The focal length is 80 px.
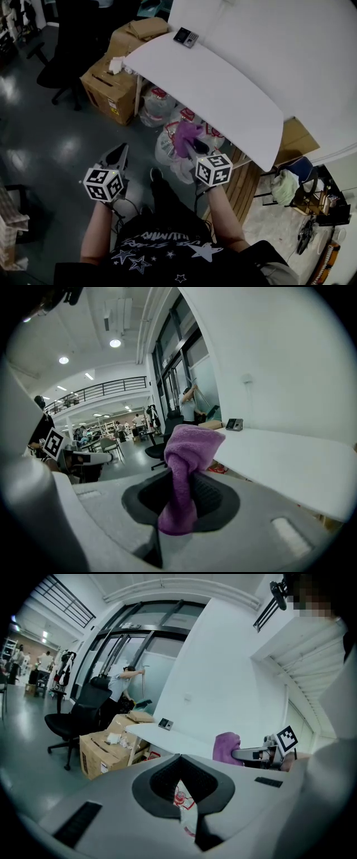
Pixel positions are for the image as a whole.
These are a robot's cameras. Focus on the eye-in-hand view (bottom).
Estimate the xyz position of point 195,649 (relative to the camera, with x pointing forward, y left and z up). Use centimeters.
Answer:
(114.9, -25.9, 108.5)

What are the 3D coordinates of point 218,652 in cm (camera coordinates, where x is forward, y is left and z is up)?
(112.2, -66.1, 105.9)

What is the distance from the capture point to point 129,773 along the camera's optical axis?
0.060m

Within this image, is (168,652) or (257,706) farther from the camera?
(168,652)

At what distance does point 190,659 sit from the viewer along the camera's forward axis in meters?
1.154

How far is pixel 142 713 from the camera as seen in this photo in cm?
110.6

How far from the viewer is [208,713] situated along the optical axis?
1134 millimetres

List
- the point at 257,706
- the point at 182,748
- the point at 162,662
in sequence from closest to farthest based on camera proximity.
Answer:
the point at 182,748 < the point at 257,706 < the point at 162,662

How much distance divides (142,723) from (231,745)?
939mm

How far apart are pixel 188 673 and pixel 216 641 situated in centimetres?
87.6

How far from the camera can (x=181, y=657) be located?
3.764 ft

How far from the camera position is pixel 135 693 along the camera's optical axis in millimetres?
1593

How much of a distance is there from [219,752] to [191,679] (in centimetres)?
112.3

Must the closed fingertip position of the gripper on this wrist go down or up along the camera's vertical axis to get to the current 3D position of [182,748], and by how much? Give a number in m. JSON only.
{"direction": "down", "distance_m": 0.203}

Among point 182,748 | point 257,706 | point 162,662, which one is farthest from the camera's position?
point 162,662

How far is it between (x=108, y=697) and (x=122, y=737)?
67.9 cm

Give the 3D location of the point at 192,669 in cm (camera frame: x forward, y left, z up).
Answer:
(115.4, -20.4, 68.5)

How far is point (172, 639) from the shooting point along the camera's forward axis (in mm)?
1540

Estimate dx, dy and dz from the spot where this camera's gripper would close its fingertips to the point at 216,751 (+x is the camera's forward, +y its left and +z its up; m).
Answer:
(0.133, -0.110, -0.059)

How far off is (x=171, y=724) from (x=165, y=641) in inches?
75.64

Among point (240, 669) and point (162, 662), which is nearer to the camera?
point (240, 669)

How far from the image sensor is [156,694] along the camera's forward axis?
5.110ft

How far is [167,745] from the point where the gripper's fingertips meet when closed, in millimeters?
499

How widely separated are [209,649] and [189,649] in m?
0.347

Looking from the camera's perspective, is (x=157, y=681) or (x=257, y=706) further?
(x=157, y=681)

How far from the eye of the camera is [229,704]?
1.110 m

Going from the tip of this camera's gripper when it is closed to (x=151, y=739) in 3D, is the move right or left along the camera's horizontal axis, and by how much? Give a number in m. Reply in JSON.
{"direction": "left", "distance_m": 0.201}
